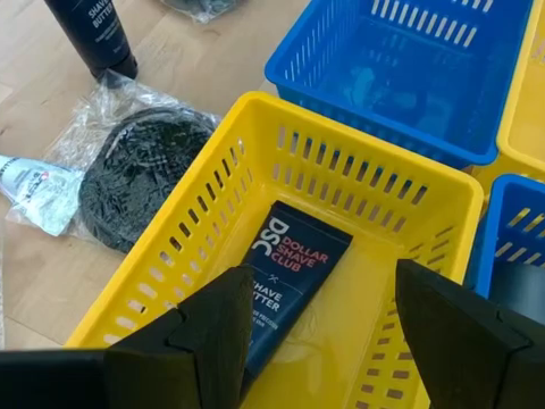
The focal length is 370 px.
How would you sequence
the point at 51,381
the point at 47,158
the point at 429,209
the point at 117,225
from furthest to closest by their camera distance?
the point at 47,158
the point at 117,225
the point at 429,209
the point at 51,381

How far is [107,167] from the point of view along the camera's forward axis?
206 mm

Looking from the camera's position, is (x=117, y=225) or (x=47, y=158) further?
(x=47, y=158)

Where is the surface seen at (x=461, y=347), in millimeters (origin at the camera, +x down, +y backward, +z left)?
(28, -70, -37)

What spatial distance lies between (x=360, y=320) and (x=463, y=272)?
0.201 ft

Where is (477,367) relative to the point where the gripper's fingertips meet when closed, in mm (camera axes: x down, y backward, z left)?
(10, 43, -23)

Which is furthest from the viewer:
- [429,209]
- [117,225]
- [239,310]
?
[117,225]

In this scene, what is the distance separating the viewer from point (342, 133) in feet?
0.52

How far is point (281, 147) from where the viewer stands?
0.591 ft

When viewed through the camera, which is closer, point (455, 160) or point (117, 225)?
point (455, 160)

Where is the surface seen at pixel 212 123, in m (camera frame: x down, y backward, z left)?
(-0.049, -0.223, 0.036)

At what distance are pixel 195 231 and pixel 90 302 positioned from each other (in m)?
0.07

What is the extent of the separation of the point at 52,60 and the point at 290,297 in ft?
0.74

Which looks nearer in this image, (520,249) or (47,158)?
(520,249)

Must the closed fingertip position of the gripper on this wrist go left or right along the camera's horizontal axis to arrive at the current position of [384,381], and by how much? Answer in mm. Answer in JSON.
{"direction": "right", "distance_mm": 28}

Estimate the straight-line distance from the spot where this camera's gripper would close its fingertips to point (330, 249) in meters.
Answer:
0.08

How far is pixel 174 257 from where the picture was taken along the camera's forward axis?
0.16 metres

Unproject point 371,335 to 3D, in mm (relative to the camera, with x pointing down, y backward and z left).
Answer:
(62, -172, -47)

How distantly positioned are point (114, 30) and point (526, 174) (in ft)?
0.76

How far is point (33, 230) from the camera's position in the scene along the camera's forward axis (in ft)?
0.65

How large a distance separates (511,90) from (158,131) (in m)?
0.19

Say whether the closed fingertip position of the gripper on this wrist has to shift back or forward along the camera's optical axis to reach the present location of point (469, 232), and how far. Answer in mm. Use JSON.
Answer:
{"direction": "forward", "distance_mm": 30}

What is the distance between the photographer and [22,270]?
7.43 inches

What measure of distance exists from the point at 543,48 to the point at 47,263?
32.9 cm

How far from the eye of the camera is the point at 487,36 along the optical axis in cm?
24.0

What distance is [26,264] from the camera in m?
0.19

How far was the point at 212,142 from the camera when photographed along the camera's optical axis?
0.16m
